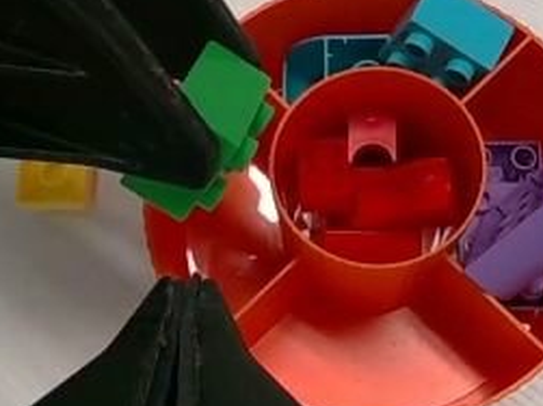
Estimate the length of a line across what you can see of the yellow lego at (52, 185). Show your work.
Actual size: about 3.5 cm
Opposite edges: (19, 183), (96, 189)
Apparent size = sqrt((96 - 19)^2 + (189 - 183)^2) = 77 px
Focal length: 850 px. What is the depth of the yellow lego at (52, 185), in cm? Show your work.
Distance = focal length * actual size / apparent size = 850 * 3.5 / 77 = 38.6 cm
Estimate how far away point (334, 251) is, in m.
0.276
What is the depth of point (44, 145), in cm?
19.7
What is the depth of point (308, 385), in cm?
33.9
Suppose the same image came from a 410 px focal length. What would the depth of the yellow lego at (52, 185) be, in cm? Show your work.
Distance = focal length * actual size / apparent size = 410 * 3.5 / 77 = 18.6 cm
